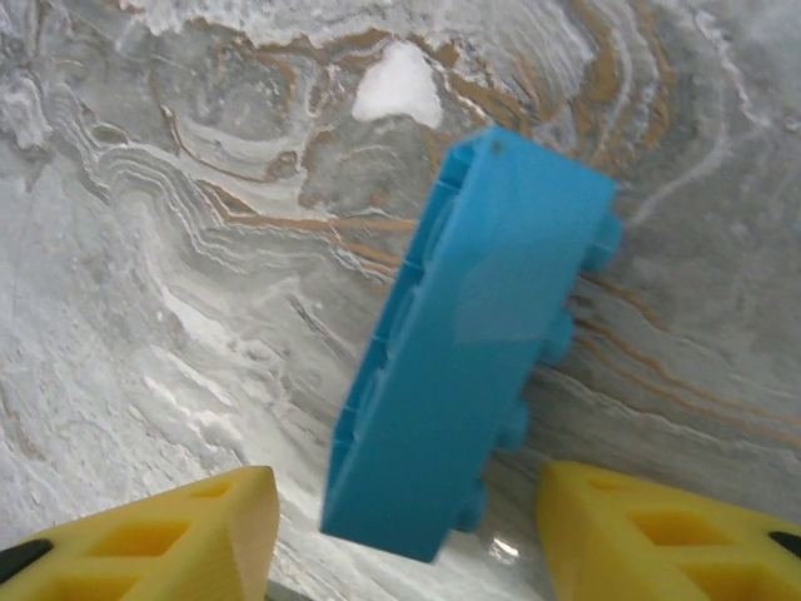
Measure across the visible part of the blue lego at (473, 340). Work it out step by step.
Physical span ≈ 6.1 cm
Edge pixels: (386, 551), (552, 151)
Span in pixels = √((552 − 386)² + (551 − 151)²) = 433 px
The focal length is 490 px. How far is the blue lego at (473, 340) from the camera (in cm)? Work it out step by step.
Depth = focal length × physical span ÷ span in pixels = 490 × 6.1 ÷ 433 = 6.9 cm
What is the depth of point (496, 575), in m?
0.099
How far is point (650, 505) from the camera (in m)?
0.071
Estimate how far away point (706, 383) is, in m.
0.083
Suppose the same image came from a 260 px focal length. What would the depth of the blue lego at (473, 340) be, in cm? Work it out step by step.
Depth = focal length × physical span ÷ span in pixels = 260 × 6.1 ÷ 433 = 3.7 cm
